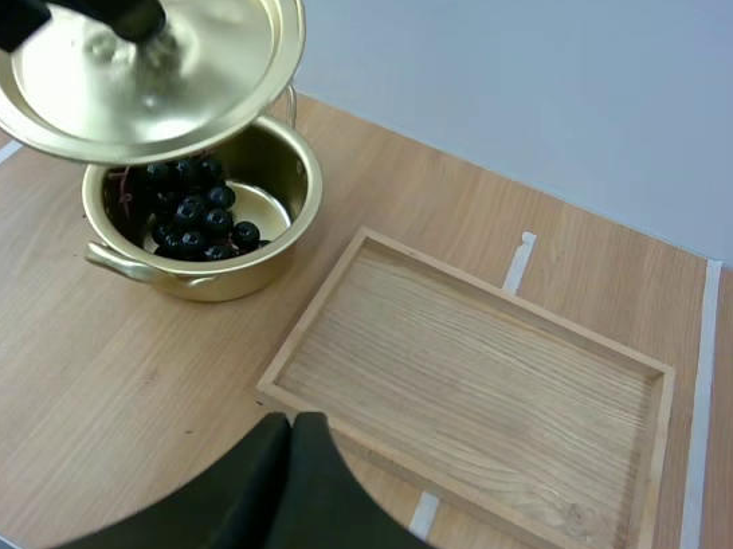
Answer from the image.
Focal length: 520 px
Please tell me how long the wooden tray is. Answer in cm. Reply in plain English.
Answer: 25.9 cm or so.
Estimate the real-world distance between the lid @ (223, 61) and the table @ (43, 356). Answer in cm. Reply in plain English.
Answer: roughly 24.0 cm
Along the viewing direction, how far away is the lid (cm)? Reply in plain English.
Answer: Estimated at 26.4 cm.
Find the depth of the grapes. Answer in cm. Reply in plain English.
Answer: 37.5 cm, roughly.
